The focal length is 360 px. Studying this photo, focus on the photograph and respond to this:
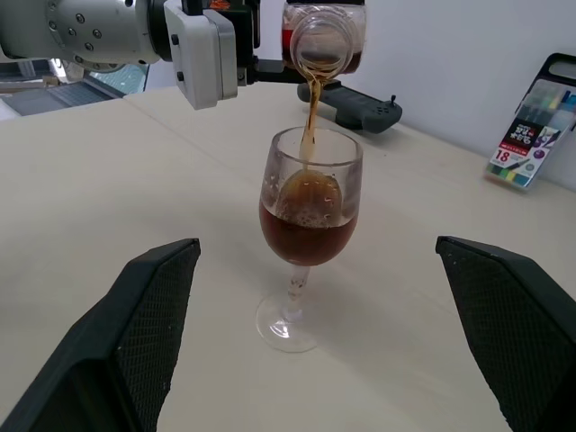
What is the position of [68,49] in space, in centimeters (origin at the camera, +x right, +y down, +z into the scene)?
(-15.5, -12.0, 25.1)

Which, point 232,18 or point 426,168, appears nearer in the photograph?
point 232,18

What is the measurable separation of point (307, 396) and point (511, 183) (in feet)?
1.549

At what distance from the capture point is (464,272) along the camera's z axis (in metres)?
0.090

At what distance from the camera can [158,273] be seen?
75 mm

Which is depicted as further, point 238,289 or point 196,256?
point 238,289

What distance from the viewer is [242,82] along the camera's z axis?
25.3 cm

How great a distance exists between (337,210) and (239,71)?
118 millimetres

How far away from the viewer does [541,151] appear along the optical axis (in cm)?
51.9

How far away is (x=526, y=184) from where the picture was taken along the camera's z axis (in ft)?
1.734

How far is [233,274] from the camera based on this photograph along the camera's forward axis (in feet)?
1.147

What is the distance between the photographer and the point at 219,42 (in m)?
0.205

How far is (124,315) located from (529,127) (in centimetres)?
63.3

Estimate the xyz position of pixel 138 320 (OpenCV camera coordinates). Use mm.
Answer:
(-27, 19, 64)

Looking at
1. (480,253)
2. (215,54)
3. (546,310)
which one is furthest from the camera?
(215,54)

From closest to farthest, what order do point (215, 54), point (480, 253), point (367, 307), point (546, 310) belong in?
1. point (546, 310)
2. point (480, 253)
3. point (215, 54)
4. point (367, 307)

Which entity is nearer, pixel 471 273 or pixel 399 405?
pixel 471 273

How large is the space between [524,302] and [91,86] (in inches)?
51.79

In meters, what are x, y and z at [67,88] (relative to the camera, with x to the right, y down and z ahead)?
(-0.678, -0.398, 1.090)

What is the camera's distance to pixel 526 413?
0.067m

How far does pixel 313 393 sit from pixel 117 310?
0.766 feet

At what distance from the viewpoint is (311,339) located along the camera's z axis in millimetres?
298

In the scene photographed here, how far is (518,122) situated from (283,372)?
519 mm
